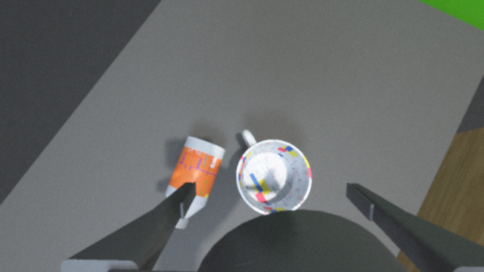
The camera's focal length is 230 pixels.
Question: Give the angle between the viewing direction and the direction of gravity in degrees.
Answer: 11°

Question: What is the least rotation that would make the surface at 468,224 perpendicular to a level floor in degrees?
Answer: 0°

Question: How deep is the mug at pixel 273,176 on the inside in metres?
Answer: 0.08 m

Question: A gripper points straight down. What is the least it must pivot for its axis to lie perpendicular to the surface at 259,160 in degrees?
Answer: 1°

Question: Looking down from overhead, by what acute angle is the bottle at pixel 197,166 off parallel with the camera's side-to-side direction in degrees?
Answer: 71°

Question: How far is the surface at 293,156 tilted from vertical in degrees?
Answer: 3°

